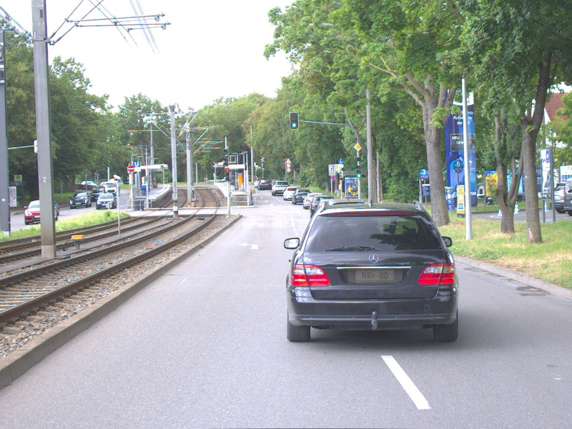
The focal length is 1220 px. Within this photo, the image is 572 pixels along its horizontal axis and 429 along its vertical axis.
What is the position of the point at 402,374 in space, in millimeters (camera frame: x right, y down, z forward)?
(1024, 1405, 10808)

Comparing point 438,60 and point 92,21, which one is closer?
point 438,60

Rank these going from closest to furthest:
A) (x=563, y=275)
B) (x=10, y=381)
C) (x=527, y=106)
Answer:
(x=10, y=381)
(x=563, y=275)
(x=527, y=106)

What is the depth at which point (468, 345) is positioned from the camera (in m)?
12.5

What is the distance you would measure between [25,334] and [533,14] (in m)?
12.6

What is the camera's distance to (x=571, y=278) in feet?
63.9

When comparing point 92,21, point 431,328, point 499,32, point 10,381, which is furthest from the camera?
point 92,21

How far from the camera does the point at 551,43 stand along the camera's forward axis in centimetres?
2362

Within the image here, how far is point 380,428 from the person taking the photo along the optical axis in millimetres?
8348

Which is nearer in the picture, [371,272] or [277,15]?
[371,272]

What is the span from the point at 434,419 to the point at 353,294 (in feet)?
10.2

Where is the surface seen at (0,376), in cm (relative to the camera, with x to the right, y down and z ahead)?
(-224, 127, 967)

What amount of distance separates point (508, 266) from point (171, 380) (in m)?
15.0

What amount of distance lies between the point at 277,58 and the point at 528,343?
3468 cm

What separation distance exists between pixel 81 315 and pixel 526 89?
12.7m

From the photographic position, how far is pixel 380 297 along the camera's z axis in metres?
11.6

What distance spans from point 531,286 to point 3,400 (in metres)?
13.2

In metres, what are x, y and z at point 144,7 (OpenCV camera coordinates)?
(-4.20, -6.10, 36.42)

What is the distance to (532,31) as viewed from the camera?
2307 centimetres

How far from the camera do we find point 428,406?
9185mm

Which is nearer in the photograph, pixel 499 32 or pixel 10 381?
pixel 10 381

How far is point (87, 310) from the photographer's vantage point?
15.9 metres

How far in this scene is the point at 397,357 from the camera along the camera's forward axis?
1198 centimetres
